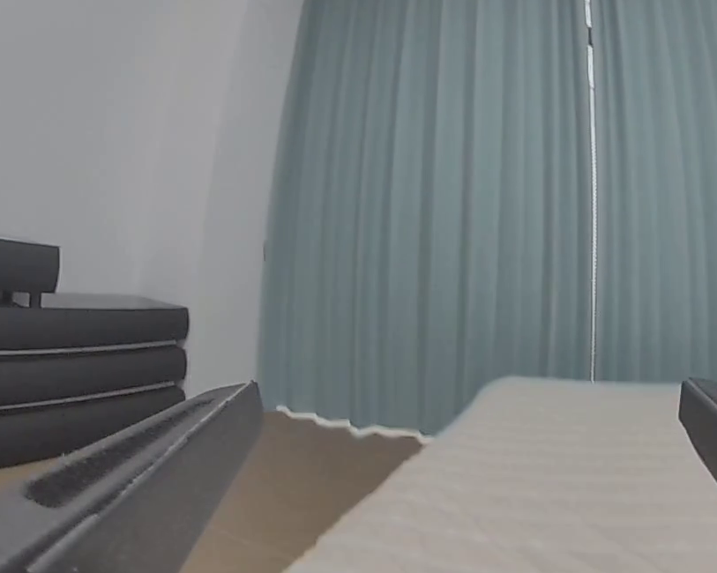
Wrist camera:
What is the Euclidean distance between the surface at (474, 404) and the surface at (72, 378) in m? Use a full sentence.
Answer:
The segment joining the surface at (474, 404) and the surface at (72, 378) has a length of 1.40 m.
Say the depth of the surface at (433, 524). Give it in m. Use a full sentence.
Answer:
The estimated depth of the surface at (433, 524) from the camera is 0.65 m.
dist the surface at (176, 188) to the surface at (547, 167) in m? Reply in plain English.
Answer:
Straight-line distance, the surface at (176, 188) to the surface at (547, 167): 1.75 m.
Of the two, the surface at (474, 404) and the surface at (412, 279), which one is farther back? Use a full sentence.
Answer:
Between the surface at (474, 404) and the surface at (412, 279), the more distant from the lens is the surface at (412, 279).
